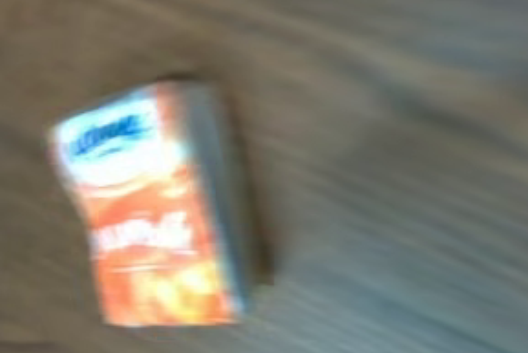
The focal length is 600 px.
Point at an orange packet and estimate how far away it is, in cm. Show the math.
Position in the image: (134, 163)
Opposite edges: (121, 97), (183, 325)
Size in the image = √((183 - 121)² + (325 - 97)²) = 236 px
Actual size ≈ 7.3 cm
Distance = focal length × actual size / size in the image = 600 × 7.3 / 236 = 18.6 cm
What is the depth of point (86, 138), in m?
0.180
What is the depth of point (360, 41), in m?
0.166
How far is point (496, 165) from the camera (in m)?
0.161
